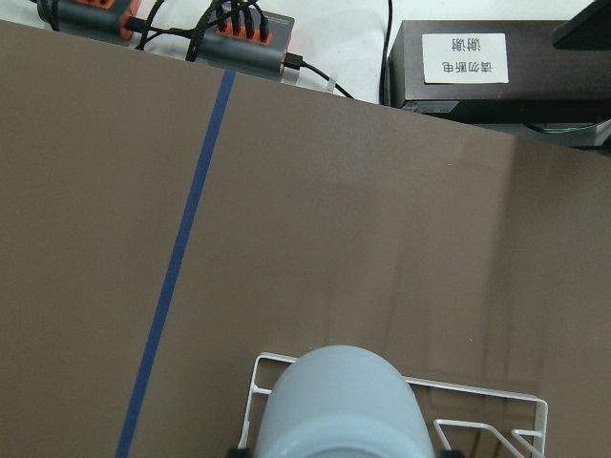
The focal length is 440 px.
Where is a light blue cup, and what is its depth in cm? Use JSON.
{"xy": [340, 405], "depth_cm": 15.2}
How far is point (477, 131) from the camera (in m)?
0.374
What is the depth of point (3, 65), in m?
0.381
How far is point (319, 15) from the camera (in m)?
0.496
